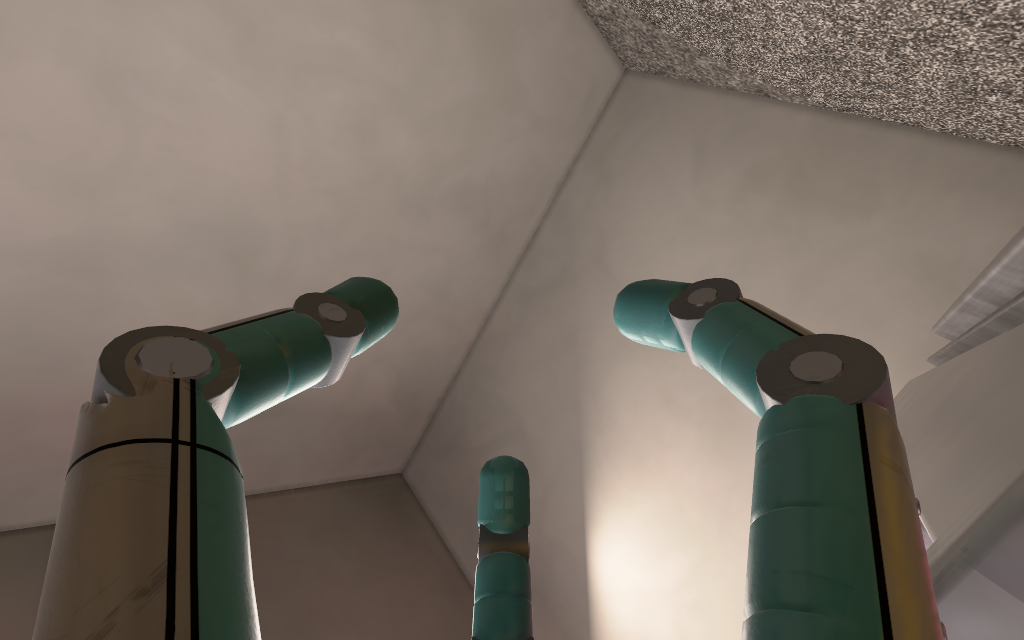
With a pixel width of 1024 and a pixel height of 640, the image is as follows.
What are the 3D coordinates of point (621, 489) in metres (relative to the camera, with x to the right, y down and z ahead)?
(0.530, 0.820, 2.061)

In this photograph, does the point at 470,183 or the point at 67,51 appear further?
the point at 470,183

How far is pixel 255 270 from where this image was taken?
1739 mm

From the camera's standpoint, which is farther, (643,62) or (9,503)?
(643,62)

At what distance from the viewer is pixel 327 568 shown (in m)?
2.186

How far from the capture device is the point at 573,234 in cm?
246.5

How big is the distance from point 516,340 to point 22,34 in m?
2.164

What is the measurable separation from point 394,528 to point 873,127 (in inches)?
122.04

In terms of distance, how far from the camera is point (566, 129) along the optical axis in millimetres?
2378

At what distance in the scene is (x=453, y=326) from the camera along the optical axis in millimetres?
2639

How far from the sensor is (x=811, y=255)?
1.719 meters

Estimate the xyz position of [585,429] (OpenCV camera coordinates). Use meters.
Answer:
(0.385, 0.573, 2.229)

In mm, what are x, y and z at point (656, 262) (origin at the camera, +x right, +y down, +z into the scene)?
(721, -287, 2125)

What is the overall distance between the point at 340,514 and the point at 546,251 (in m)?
1.984

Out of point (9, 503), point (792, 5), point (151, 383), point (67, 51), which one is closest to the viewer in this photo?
point (151, 383)

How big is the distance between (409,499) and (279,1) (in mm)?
2722

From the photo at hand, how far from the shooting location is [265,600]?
1.911 metres

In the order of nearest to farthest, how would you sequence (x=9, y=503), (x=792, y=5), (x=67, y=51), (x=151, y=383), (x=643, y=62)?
(x=151, y=383) → (x=67, y=51) → (x=792, y=5) → (x=9, y=503) → (x=643, y=62)

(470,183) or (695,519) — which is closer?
(695,519)

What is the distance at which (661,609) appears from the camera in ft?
6.129

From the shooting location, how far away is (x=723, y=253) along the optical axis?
1.932 m

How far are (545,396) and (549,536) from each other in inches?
28.88

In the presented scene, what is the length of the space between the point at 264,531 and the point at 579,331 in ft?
6.376
